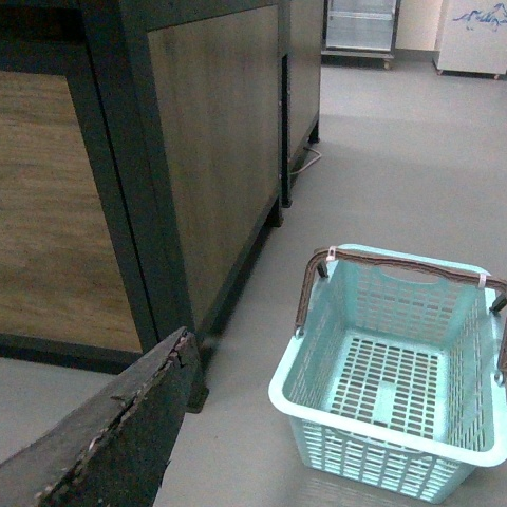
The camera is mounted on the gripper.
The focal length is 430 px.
Poking the handle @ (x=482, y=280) so it moves away from the image's vertical centre line: right or left side?
left

Moving the basket @ (x=388, y=382) which way, right or left, would make it more off-centre in the picture?
right

